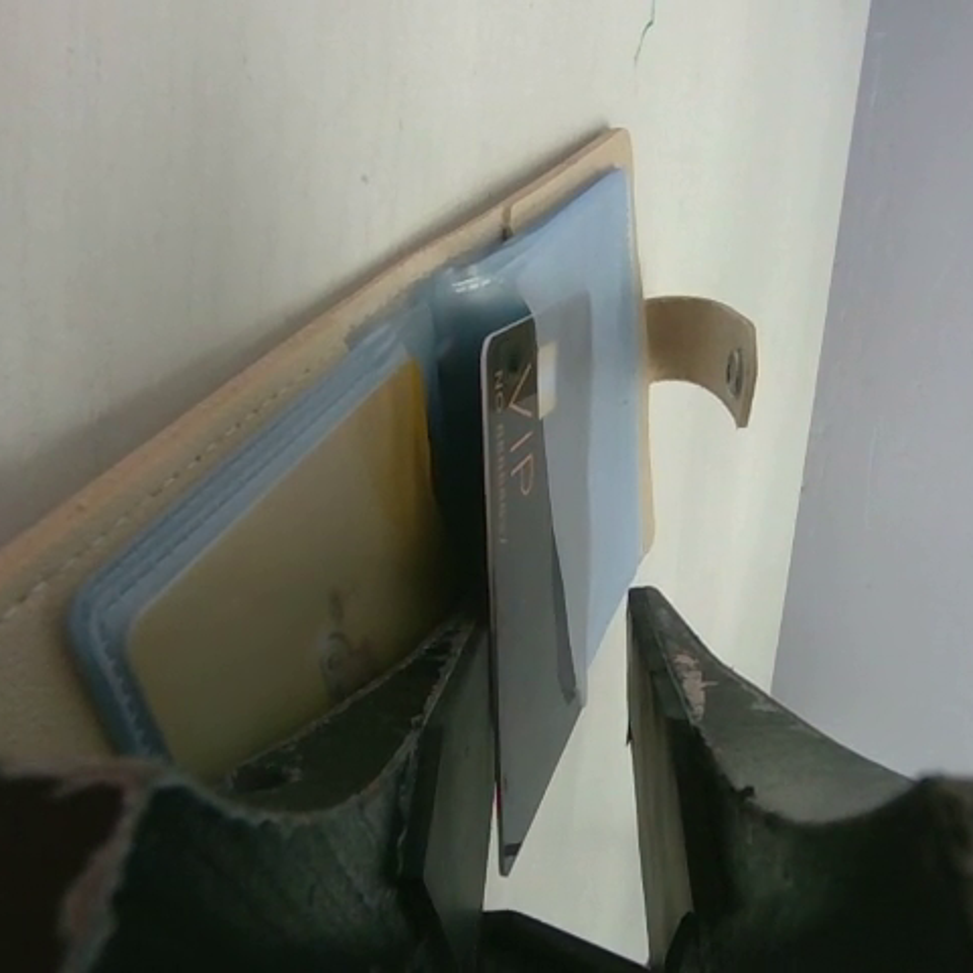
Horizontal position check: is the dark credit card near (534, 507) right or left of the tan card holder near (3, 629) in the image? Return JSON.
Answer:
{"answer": "right"}
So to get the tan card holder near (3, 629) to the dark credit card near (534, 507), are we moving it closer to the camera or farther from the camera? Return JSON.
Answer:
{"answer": "farther"}
